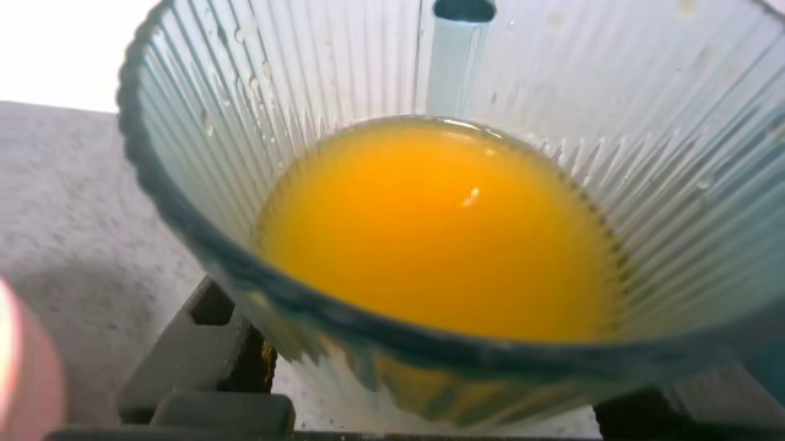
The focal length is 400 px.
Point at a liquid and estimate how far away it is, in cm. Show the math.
Pixel: (426, 221)
Opposite edges: (276, 190), (616, 263)
Apparent size = √((616 − 276)² + (263 − 190)²) = 348 px
Real size ≈ 11.1 cm
Distance = focal length × real size / apparent size = 400 × 11.1 / 348 = 12.8 cm
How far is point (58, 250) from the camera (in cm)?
23.8
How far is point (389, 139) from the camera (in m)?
0.148
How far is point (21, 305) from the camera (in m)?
0.139
